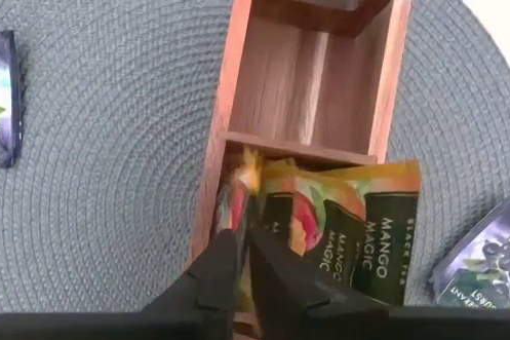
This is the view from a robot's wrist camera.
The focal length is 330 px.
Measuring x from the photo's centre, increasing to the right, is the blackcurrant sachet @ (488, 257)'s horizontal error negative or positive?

positive

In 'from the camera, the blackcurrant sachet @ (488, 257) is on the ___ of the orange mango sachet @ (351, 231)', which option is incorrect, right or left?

left

